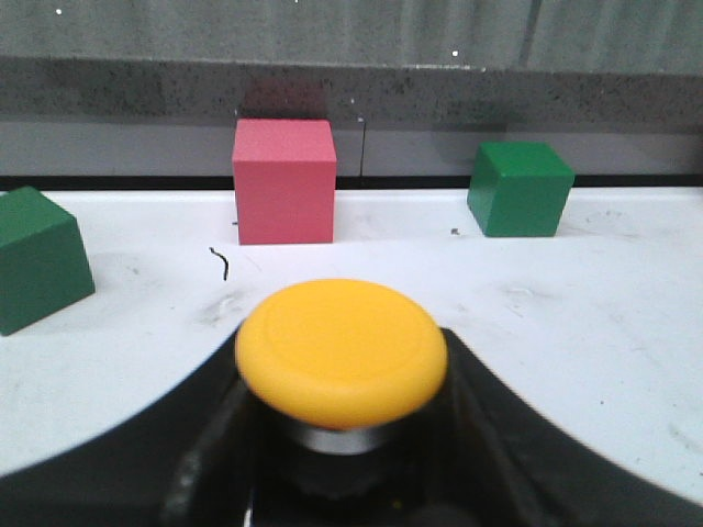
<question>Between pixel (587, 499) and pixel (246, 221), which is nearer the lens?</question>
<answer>pixel (587, 499)</answer>
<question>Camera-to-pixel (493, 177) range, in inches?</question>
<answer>13.6</answer>
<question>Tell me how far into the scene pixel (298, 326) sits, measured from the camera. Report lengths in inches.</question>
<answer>4.0</answer>
